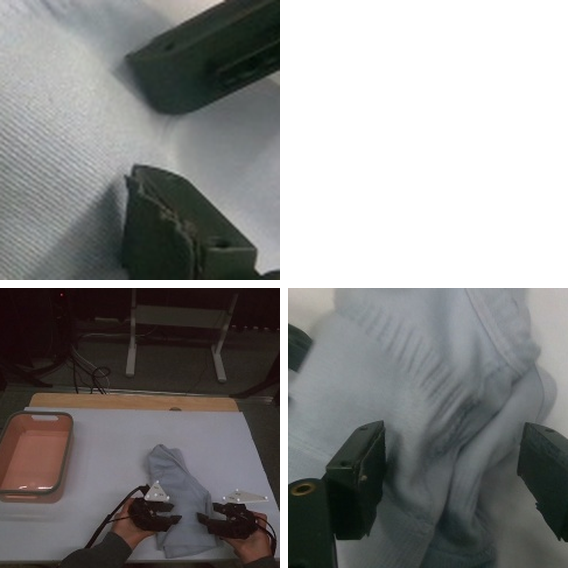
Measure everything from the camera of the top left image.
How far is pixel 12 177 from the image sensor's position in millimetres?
102

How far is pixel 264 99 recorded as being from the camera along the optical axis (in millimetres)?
183

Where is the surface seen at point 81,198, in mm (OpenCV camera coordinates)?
(-12, 12, 106)

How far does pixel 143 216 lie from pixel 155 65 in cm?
5.6

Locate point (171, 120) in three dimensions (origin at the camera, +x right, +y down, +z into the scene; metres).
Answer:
(0.008, -0.006, 0.161)

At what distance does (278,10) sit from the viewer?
0.136 metres

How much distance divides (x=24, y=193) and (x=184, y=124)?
7.4cm

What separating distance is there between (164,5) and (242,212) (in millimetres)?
135

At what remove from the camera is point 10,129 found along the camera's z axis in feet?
0.338

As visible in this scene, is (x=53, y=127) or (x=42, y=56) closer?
(x=53, y=127)

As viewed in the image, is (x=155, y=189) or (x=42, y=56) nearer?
(x=155, y=189)

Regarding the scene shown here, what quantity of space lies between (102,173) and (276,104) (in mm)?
93

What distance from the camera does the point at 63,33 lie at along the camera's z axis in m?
0.145

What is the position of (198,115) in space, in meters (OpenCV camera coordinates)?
(0.017, -0.007, 0.170)

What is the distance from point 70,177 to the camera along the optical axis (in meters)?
0.105

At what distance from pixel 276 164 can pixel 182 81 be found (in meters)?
0.053

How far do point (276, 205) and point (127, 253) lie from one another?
0.084 m

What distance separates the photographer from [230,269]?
7.7cm

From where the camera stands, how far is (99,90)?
139 mm

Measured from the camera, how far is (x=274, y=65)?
0.144m
